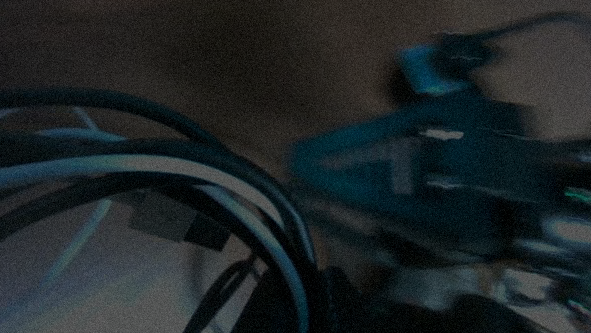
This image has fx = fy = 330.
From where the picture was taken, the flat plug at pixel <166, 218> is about 8.2 centimetres away.
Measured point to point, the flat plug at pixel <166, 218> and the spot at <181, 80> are 23.7 centimetres apart.
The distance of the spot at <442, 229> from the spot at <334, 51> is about 36.7 centimetres.
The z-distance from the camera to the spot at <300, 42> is 39.2 centimetres.
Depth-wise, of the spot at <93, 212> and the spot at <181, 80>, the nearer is the spot at <93, 212>.
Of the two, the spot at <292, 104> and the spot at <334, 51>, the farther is the spot at <334, 51>.
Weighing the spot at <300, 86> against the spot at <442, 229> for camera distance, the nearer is the spot at <442, 229>.
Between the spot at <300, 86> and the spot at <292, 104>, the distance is 2.7 centimetres.
